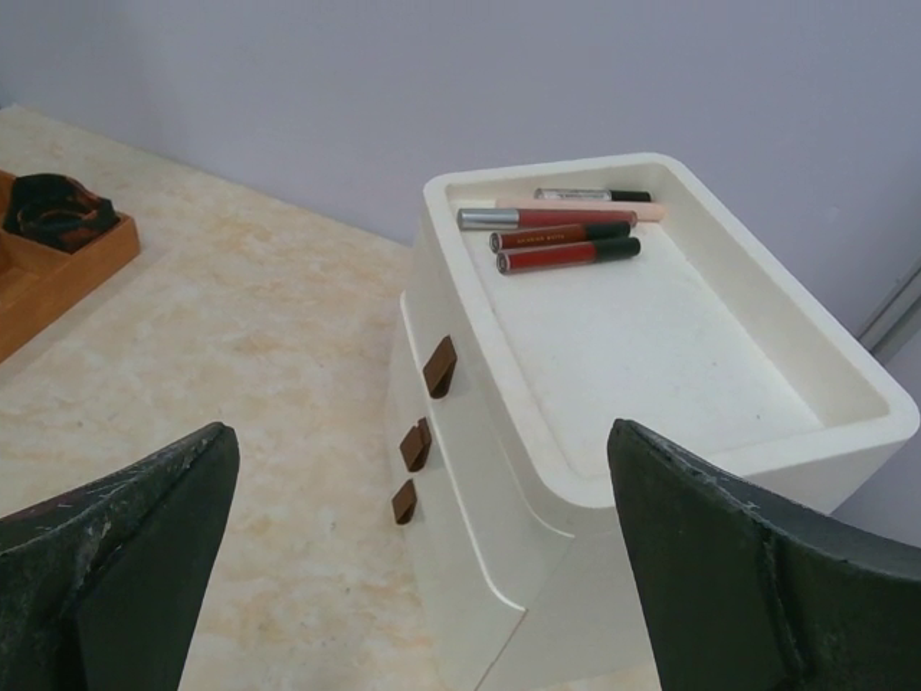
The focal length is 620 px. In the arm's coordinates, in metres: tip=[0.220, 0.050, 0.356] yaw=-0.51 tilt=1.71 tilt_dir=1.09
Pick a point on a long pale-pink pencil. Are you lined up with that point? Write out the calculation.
Long pale-pink pencil: at (648, 209)
Where the gripper would land if it went straight down: below the image
Offset right in the image ≈ 0.177 m
Offset up in the image ≈ 0.313 m
Image right, in the arm's axes = (cos(yaw), sin(yaw)) = (cos(-0.51), sin(-0.51)) = (0.873, -0.488)
Image up, in the arm's axes = (-sin(yaw), cos(yaw)) = (0.488, 0.873)
Move = offset right × image right + offset up × image up = 0.177 × (0.873, -0.488) + 0.313 × (0.488, 0.873) = (0.307, 0.187) m
Target = tip + move = (0.220, 0.050) + (0.307, 0.187) = (0.527, 0.237) m
Distance to move = √(0.307² + 0.187²) = 0.359 m
Lined up (within 0.02 m)? 0.359 ≥ 0.02, so no
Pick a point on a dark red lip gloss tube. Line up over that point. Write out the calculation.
Dark red lip gloss tube: at (584, 252)
Where the gripper would land if it went straight down: below the image
Offset right in the image ≈ 0.116 m
Offset up in the image ≈ 0.244 m
Image right, in the arm's axes = (cos(yaw), sin(yaw)) = (cos(-0.51), sin(-0.51)) = (0.873, -0.488)
Image up, in the arm's axes = (-sin(yaw), cos(yaw)) = (0.488, 0.873)
Move = offset right × image right + offset up × image up = 0.116 × (0.873, -0.488) + 0.244 × (0.488, 0.873) = (0.220, 0.156) m
Target = tip + move = (0.220, 0.050) + (0.220, 0.156) = (0.440, 0.206) m
Distance to move = √(0.220² + 0.156²) = 0.270 m
Lined up already (within 0.02 m)? 0.270 ≥ 0.02, so no
